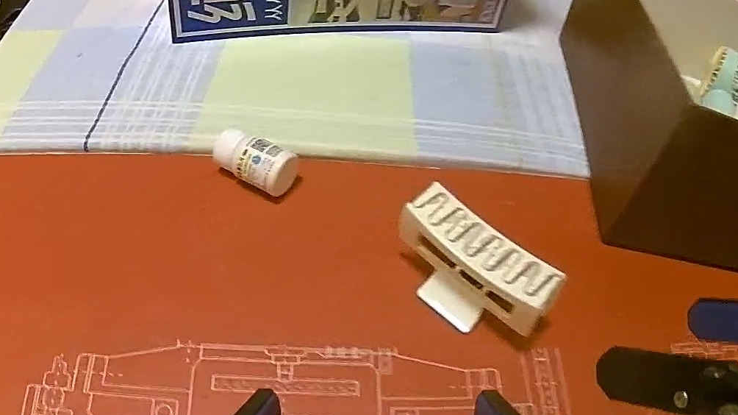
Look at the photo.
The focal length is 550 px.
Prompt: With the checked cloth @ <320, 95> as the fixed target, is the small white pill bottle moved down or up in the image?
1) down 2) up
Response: 2

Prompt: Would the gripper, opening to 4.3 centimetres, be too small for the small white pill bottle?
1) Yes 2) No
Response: 2

